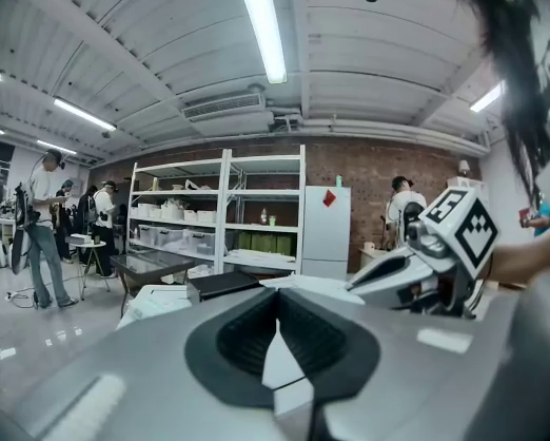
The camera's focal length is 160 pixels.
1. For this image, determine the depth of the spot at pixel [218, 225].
1947 millimeters, roughly.
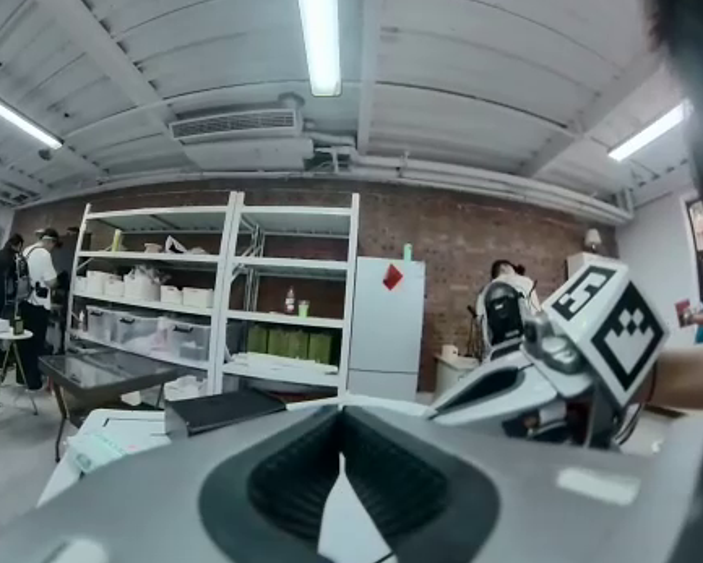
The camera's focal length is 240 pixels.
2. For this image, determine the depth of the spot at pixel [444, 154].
2627 millimeters, roughly.
